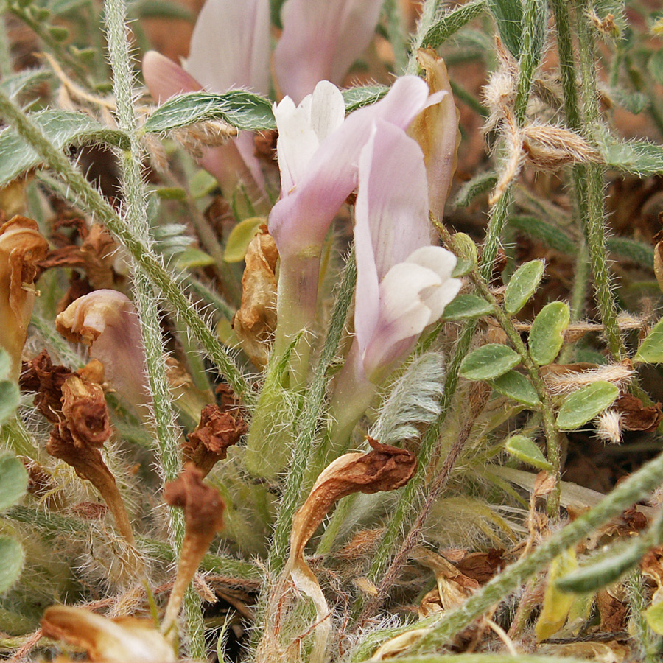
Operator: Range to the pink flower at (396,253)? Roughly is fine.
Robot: 0.09 metres
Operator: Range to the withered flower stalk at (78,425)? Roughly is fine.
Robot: 0.09 metres
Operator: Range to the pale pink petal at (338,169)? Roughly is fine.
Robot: 0.09 metres
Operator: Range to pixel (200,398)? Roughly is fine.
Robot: 0.11 metres
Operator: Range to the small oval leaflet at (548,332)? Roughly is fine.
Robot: 0.09 metres
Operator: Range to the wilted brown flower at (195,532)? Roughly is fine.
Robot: 0.08 metres
